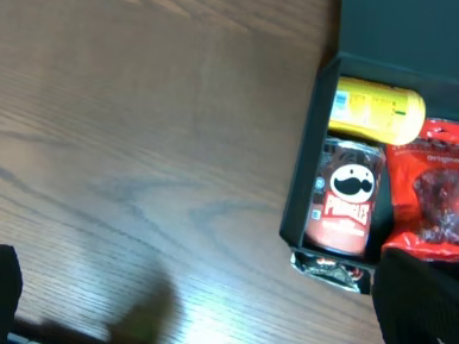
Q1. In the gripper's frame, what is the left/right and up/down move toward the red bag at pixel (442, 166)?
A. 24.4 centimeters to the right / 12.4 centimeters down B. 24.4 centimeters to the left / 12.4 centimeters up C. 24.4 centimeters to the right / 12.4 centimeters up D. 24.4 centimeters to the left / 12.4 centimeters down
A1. A

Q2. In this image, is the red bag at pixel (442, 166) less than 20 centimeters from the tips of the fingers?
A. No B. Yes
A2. A

